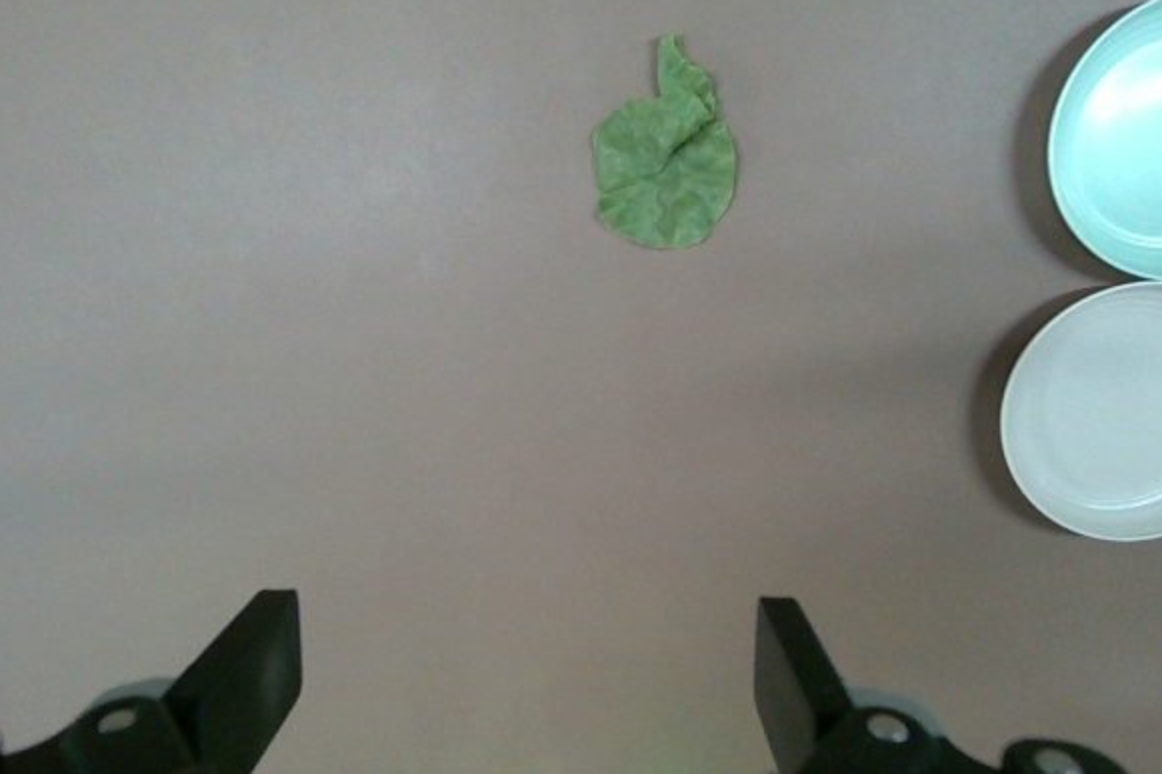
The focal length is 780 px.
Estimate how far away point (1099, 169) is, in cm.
54.8
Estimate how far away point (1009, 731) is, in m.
0.642
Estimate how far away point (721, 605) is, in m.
0.636
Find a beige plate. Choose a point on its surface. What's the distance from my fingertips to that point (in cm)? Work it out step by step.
Where the fingertips would meet: at (529, 635), depth ≈ 16.4 cm
Beige plate: at (1113, 417), depth ≈ 58.3 cm
Forward = object depth − fingertip depth = 58.3 − 16.4 = 41.9 cm
Right of the fingertips ≈ 41.6 cm
Down from the fingertips ≈ -0.6 cm
Straight-line distance = √(forward² + right² + down²) = √(41.9² + 41.6² + (-0.6)²) = 59.0 cm
